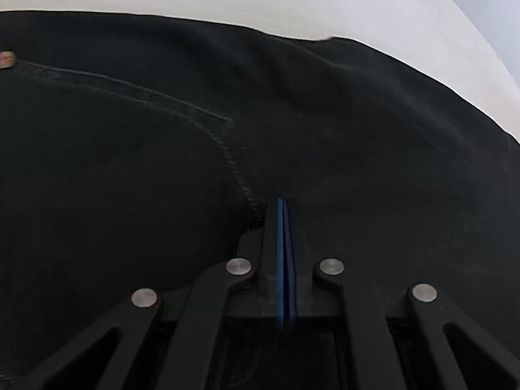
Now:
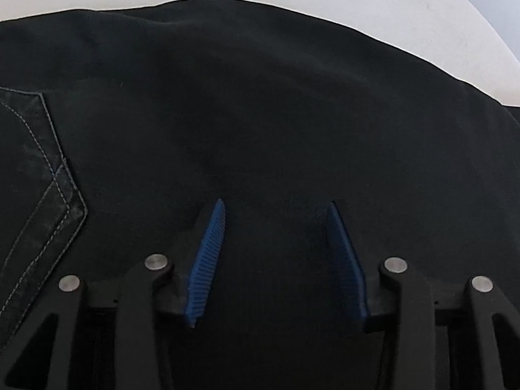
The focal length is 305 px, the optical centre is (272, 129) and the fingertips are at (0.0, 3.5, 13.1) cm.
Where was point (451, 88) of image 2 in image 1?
[501, 139]
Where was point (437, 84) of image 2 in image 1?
[492, 136]
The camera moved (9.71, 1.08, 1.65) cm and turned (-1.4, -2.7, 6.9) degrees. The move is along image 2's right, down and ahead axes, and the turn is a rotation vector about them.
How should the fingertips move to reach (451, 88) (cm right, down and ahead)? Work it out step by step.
Match in image 1: (501, 139)
Lens distortion: too large to triangulate
Estimated depth ≈ 21.4 cm
Right of the camera ≈ 14.4 cm
Down from the camera ≈ -3.2 cm
From the fingertips = (right, down, depth) − fingertips = (14.4, -3.2, 21.4) − (0.0, 3.5, 13.1) = (14.4, -6.7, 8.3) cm
Would closing now pinch that exact spot? no
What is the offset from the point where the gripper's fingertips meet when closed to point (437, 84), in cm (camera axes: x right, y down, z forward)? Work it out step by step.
Match in image 1: (492, 136)
Lens distortion: too large to triangulate
Estimated depth ≈ 21.1 cm
Right of the camera ≈ 12.8 cm
Down from the camera ≈ -3.4 cm
From the fingertips = (right, down, depth) − fingertips = (12.8, -3.4, 21.1) − (0.0, 3.5, 13.1) = (12.8, -6.9, 8.0) cm
Would closing now pinch that exact spot? no
